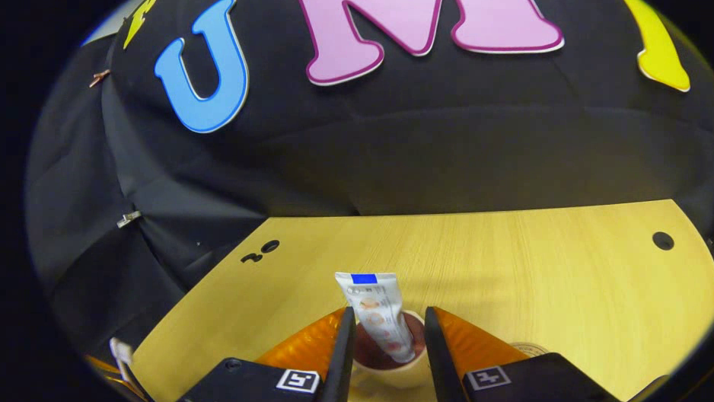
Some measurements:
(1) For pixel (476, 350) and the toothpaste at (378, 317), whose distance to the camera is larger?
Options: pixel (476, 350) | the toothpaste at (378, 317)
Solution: the toothpaste at (378, 317)
